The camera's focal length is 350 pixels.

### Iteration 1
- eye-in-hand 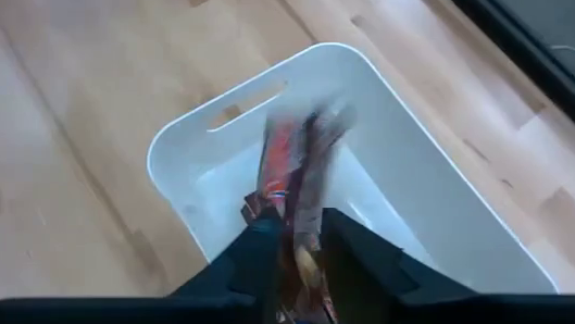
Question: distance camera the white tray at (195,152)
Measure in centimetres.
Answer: 21.7 cm.

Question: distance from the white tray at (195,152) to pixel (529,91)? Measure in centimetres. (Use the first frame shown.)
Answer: 28.9 cm.

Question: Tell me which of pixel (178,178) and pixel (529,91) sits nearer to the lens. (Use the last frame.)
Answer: Pixel (178,178).


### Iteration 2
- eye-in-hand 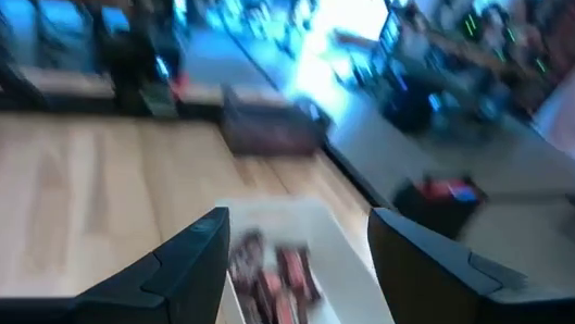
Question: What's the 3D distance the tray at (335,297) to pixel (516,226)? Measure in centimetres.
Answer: 254.3 cm.

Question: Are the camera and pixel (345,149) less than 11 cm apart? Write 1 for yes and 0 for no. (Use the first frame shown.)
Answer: 0

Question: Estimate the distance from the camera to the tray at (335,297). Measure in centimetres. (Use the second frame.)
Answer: 39.3 cm.

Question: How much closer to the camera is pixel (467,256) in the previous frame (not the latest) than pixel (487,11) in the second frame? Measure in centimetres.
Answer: 309.9 cm.

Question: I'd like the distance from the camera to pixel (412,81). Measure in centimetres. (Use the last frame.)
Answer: 360.8 cm.

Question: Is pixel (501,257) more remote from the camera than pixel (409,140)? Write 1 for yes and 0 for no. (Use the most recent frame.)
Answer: 0

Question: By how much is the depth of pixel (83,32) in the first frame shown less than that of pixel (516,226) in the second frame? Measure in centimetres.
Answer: 214.0 cm.

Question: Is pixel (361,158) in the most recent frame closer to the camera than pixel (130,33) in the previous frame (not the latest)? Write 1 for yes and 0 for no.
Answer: 0

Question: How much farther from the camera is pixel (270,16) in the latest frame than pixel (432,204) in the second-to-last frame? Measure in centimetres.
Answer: 322.8 cm.

